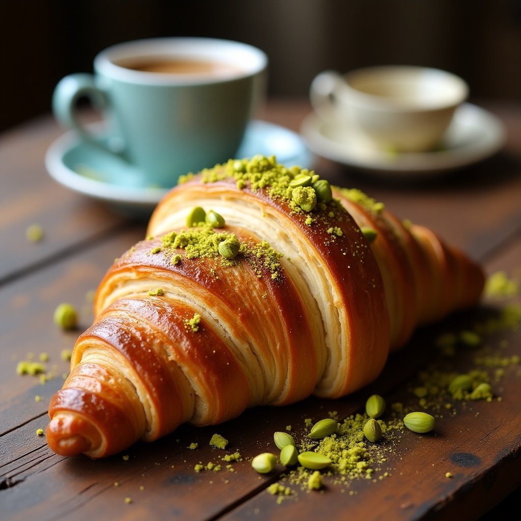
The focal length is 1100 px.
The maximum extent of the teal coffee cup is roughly 4.4 inches.
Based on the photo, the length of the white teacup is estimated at 3.3 inches.
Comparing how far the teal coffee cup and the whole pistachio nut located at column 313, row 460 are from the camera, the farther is the teal coffee cup.
